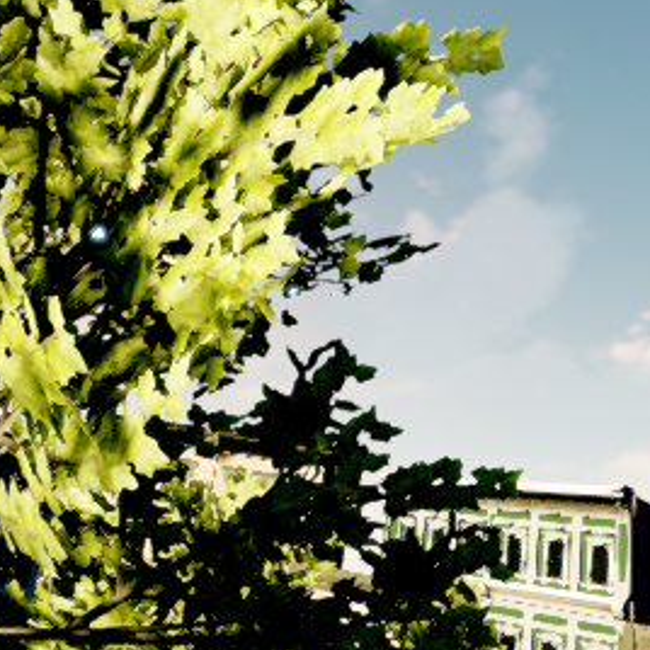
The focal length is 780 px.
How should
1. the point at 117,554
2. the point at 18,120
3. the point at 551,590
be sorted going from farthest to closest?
the point at 551,590
the point at 18,120
the point at 117,554

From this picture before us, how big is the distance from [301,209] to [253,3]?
38.3 inches

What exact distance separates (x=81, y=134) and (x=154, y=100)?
465 mm

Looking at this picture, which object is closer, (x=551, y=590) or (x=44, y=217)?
(x=44, y=217)

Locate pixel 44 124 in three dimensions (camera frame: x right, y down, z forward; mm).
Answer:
(-1210, -866, 3171)

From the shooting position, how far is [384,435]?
3.65 meters

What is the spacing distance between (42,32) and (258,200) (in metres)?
1.19

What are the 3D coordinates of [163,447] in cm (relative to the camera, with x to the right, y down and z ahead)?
(-77, 57, 356)

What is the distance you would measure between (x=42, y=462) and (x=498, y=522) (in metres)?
33.6

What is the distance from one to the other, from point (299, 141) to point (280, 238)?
39 cm

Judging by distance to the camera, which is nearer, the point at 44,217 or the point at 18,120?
the point at 44,217

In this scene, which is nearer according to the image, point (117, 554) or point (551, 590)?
point (117, 554)

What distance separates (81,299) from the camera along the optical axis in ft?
14.8

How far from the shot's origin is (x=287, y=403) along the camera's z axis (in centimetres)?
352

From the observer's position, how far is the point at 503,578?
385cm

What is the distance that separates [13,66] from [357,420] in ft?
7.33

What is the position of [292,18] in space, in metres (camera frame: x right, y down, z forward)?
(-0.15, -1.20, 3.06)

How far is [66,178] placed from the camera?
355 centimetres

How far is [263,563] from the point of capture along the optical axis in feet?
47.1

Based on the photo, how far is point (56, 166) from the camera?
3788 mm

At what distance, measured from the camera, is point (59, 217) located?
3.70 metres

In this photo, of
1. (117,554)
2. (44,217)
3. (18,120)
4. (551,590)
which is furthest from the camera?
(551,590)

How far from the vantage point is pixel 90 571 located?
32.2 m
